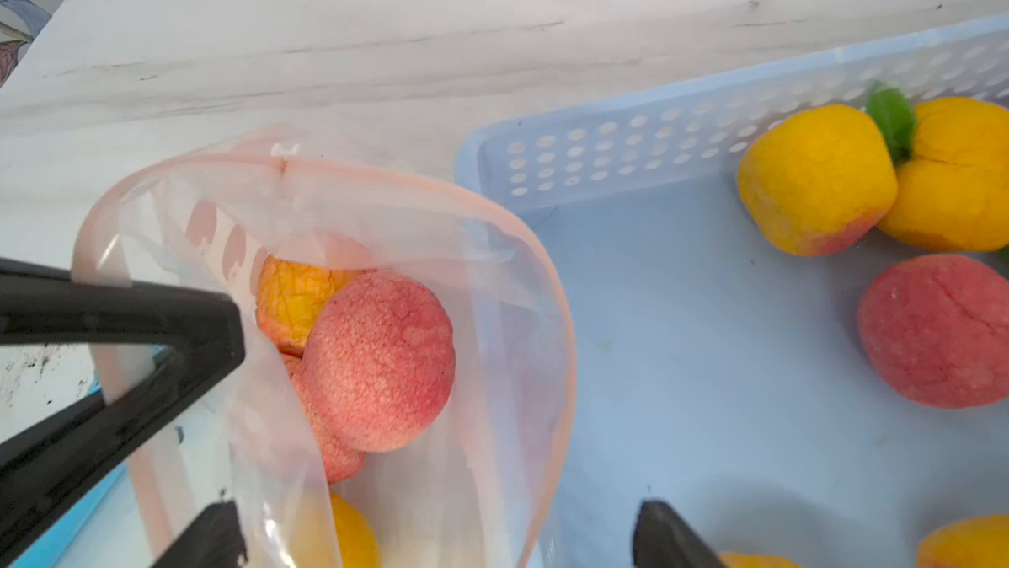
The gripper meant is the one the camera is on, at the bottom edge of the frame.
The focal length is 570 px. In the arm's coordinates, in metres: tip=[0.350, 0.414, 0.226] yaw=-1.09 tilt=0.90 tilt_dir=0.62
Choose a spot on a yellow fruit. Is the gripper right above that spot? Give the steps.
Yellow fruit: at (818, 170)
Going straight down, the gripper lands at: (504, 509)
Error right in the picture: about 0.146 m
Error up in the picture: about 0.128 m
Picture right, in the arm's axes = (cos(yaw), sin(yaw)) = (cos(-1.09), sin(-1.09)) = (0.462, -0.887)
Picture up, in the arm's axes = (-sin(yaw), cos(yaw)) = (0.887, 0.462)
Move = error right * picture right + error up * picture up = 0.146 * (0.462, -0.887) + 0.128 * (0.887, 0.462) = (0.181, -0.070) m
New position = tip + move = (0.350, 0.414) + (0.181, -0.070) = (0.531, 0.344) m
Distance to move = sqrt(0.181^2 + (-0.070)^2) = 0.194 m
Lined up (within 0.02 m)? 0.194 >= 0.02, so no
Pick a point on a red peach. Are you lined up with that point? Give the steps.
Red peach: at (947, 321)
Going straight down, the gripper lands at: (504, 509)
Error right in the picture: about 0.182 m
Error up in the picture: about 0.066 m
Picture right, in the arm's axes = (cos(yaw), sin(yaw)) = (cos(-1.09), sin(-1.09)) = (0.462, -0.887)
Picture up, in the arm's axes = (-sin(yaw), cos(yaw)) = (0.887, 0.462)
Move = error right * picture right + error up * picture up = 0.182 * (0.462, -0.887) + 0.066 * (0.887, 0.462) = (0.143, -0.131) m
New position = tip + move = (0.350, 0.414) + (0.143, -0.131) = (0.493, 0.283) m
Distance to move = sqrt(0.143^2 + (-0.131)^2) = 0.194 m
Lined up (within 0.02 m)? 0.194 >= 0.02, so no
